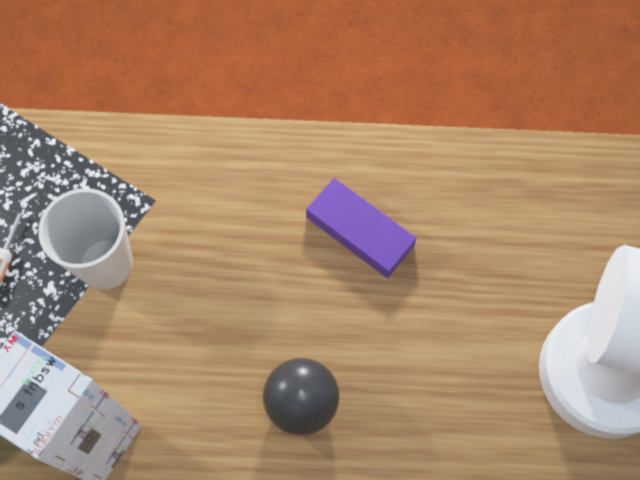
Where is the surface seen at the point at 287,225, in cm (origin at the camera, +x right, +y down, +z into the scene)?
(-3.2, -1.4, 86.9)

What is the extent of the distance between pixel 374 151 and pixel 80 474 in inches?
16.28

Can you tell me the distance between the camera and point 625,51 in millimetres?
2005

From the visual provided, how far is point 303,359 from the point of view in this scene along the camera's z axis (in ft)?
2.526

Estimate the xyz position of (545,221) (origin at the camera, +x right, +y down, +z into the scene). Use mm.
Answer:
(220, -18, 871)

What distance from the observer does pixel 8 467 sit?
30.96 inches

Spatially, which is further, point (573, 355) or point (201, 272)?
point (201, 272)

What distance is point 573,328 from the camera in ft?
2.613

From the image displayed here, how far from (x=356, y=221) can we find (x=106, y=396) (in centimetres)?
29.5

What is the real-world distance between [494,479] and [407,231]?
23.6 centimetres

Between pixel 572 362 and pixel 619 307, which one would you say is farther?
pixel 572 362

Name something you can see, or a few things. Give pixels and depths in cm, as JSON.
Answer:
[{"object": "cup", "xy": [87, 237], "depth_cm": 84.3}, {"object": "block", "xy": [360, 227], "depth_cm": 84.4}]

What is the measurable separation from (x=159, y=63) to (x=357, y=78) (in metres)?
0.442

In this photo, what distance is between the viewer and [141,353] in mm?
823

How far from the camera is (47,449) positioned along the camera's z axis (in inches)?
24.14

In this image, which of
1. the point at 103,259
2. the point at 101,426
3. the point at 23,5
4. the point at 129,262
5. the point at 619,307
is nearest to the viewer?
the point at 619,307

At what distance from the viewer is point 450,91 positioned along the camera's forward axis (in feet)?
6.456

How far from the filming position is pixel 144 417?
802mm
